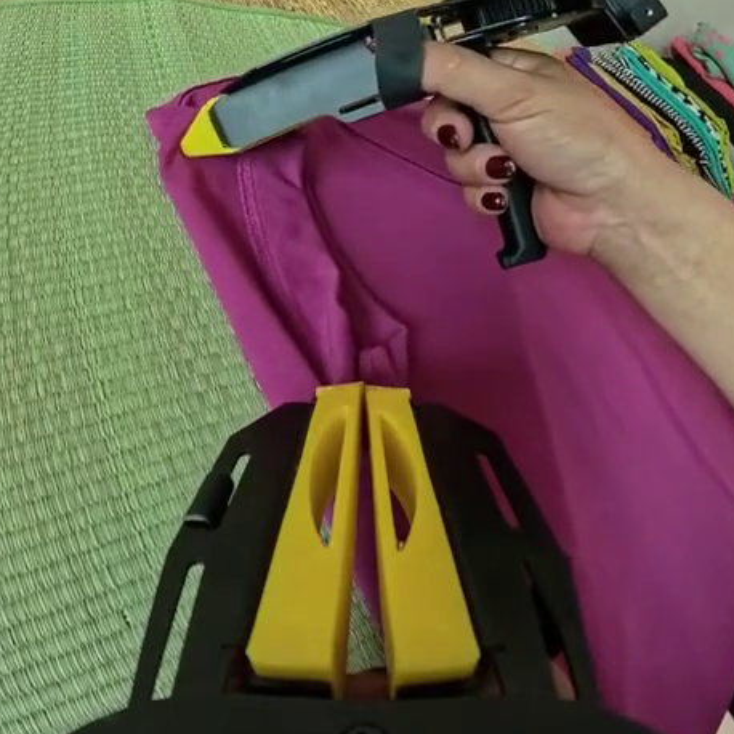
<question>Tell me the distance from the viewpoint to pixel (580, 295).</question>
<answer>Looks like 41.7 cm.</answer>
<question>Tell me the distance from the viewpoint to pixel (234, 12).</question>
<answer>Looks like 39.2 cm.</answer>
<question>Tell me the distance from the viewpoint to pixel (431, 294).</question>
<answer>Looks like 31.9 cm.</answer>
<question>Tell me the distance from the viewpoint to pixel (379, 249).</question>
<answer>Looks like 31.3 cm.</answer>
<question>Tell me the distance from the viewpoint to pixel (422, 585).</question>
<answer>Looks like 7.0 cm.</answer>
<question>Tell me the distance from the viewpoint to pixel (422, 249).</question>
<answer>Looks like 33.4 cm.</answer>
